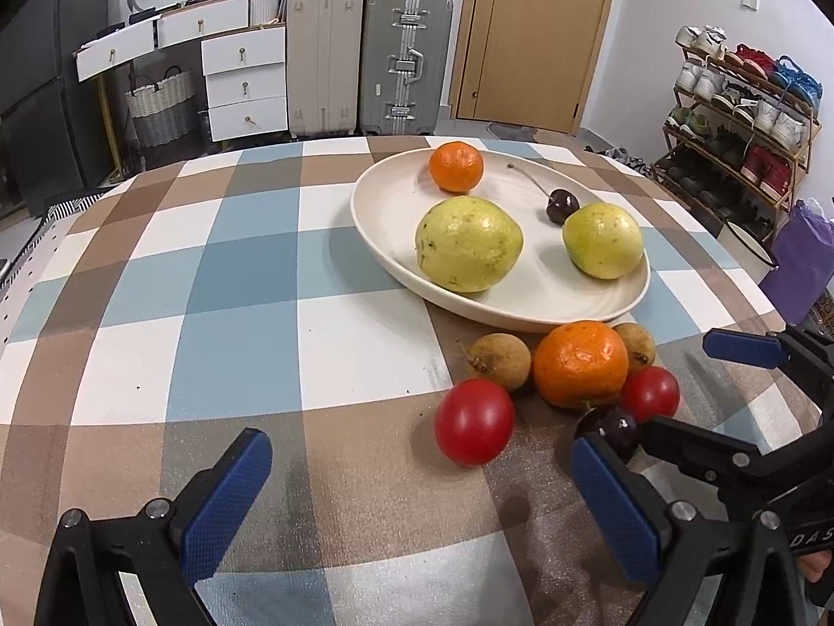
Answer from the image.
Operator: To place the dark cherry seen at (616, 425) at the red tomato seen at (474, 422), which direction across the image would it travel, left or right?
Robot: left
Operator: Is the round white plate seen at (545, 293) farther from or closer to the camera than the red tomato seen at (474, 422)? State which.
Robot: farther
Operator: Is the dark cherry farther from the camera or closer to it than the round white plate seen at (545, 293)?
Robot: closer
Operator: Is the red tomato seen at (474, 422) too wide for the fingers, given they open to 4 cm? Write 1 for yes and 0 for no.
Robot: 0
